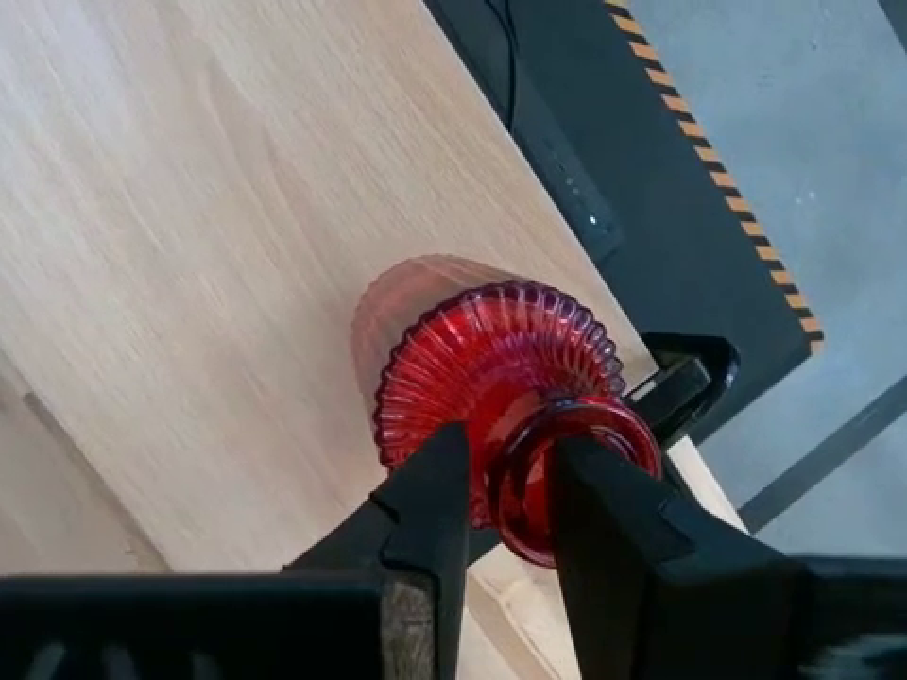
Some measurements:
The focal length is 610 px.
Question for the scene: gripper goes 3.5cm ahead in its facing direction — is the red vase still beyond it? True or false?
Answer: false
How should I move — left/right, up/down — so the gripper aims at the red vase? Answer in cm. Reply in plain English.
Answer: Just 0.4cm to the left and 1.3cm up.
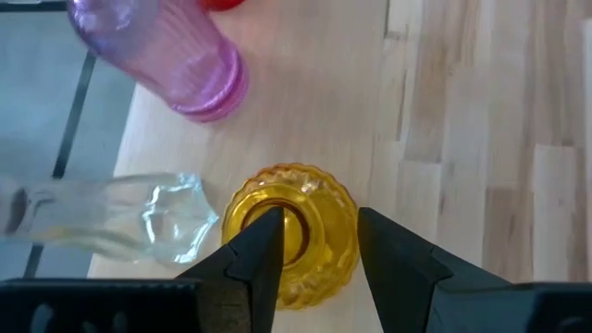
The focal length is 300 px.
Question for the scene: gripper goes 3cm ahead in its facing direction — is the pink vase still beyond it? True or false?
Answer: true
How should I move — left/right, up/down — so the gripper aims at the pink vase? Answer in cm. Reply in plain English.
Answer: Just 7.9cm to the left and 6.6cm up.
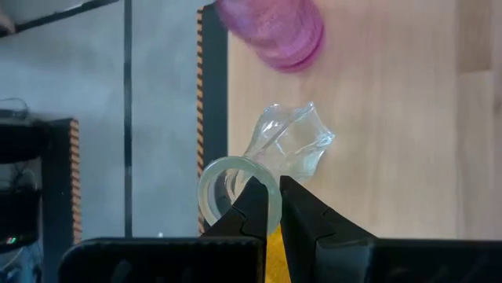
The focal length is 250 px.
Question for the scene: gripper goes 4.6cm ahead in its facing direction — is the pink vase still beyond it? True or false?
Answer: true
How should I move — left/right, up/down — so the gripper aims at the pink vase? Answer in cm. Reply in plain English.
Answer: Just 0.6cm to the right and 7.1cm up.
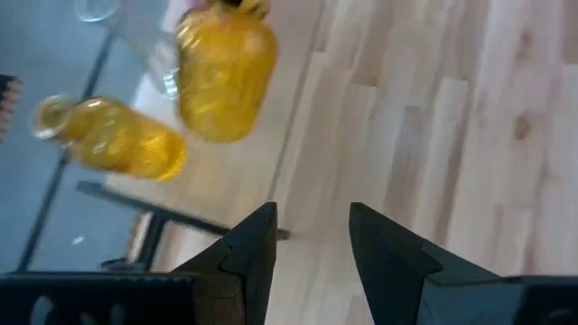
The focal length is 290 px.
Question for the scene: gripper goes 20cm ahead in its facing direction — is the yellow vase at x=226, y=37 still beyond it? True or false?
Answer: false
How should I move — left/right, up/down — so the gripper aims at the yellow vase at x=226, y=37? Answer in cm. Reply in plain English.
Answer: Just 4.6cm to the left and 6.7cm up.
